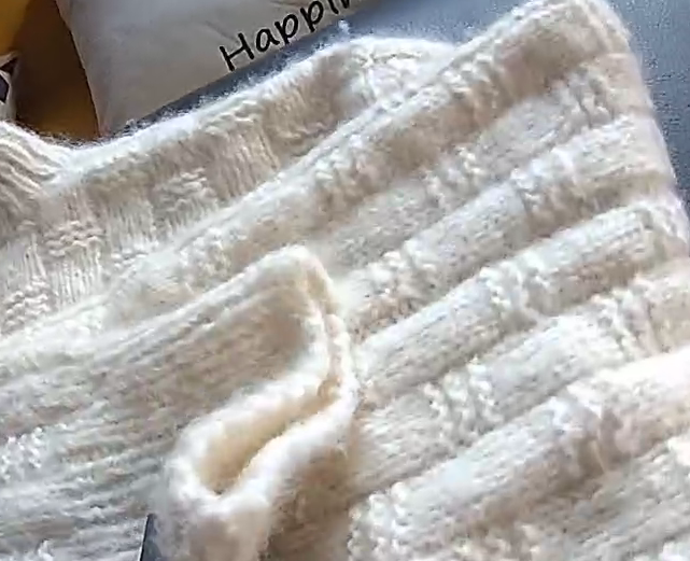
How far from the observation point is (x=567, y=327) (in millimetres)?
113

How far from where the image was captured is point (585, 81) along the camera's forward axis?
0.136 meters

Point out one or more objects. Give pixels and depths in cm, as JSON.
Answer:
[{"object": "fuzzy sleeve cuff", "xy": [268, 433], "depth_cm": 10.9}, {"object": "soft cream knitted sweater", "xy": [322, 379], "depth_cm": 11.6}]

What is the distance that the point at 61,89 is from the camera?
651 mm

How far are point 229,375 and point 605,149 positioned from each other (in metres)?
0.089

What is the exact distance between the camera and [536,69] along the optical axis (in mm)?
141

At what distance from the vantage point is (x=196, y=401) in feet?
0.411

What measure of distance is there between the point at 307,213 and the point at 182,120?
69 millimetres

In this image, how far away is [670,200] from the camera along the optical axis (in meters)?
0.121

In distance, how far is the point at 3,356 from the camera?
163 millimetres

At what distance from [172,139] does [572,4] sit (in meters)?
0.119

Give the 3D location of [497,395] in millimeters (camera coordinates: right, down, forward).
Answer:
(27, 19, 111)

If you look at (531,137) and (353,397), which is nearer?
(353,397)

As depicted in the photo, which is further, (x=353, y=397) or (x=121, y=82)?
(x=121, y=82)

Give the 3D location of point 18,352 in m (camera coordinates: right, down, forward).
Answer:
(-0.087, 0.019, 0.162)

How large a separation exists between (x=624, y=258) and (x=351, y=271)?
0.185ft

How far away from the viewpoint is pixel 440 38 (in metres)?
0.214

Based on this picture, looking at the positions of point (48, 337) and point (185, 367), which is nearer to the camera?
point (185, 367)
